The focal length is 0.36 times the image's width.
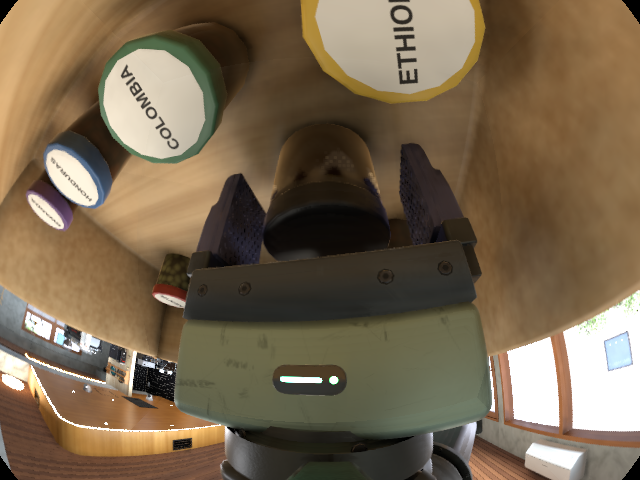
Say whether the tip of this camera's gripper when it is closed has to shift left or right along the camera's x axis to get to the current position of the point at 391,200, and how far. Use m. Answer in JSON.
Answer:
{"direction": "right", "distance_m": 0.051}

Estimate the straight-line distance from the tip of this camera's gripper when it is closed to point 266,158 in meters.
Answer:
0.041

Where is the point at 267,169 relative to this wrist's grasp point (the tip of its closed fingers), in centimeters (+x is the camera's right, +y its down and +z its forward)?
(-3.6, -1.3, 1.6)

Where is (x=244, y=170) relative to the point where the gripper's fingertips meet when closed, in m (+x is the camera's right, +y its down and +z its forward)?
(-0.052, -0.013, 0.015)

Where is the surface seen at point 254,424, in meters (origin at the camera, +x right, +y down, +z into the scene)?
(-0.017, 0.048, 0.046)

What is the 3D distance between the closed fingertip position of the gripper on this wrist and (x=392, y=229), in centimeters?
7.8

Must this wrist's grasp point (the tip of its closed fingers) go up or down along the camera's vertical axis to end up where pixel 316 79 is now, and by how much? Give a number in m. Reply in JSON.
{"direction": "up", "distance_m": 0.045}

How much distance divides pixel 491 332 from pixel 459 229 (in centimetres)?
10.6

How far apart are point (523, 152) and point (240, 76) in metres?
0.128

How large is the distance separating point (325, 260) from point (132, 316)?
0.942 ft

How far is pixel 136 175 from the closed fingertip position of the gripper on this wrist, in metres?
0.146

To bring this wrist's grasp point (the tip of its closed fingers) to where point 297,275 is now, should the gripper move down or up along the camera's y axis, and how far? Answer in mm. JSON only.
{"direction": "down", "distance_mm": 43}

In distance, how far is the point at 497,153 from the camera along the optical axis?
93mm

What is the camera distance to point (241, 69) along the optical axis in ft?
0.251

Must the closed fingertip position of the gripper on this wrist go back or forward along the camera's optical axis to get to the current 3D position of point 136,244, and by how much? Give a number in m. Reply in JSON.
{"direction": "forward", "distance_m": 0.091}

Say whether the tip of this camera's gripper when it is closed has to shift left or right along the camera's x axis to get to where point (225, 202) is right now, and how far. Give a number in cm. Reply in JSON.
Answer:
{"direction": "left", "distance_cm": 4.9}

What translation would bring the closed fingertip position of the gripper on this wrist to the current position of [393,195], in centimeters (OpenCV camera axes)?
(5.1, 0.0, 3.5)

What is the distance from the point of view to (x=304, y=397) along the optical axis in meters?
0.048

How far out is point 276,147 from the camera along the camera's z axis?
0.423 ft

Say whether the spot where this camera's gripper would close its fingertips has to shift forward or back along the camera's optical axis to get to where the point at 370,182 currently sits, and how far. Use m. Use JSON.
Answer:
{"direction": "back", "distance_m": 0.029}
